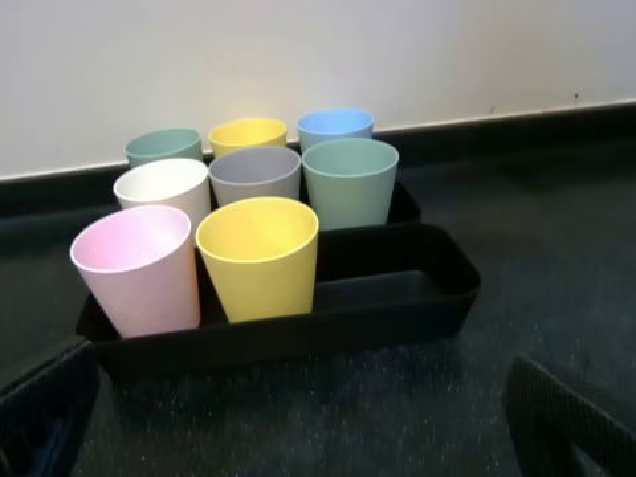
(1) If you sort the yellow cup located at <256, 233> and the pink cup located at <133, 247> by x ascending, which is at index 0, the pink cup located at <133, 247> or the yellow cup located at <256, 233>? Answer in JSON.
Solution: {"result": "the pink cup"}
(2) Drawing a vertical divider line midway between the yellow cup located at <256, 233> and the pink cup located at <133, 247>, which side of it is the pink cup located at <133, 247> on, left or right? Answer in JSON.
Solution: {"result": "left"}
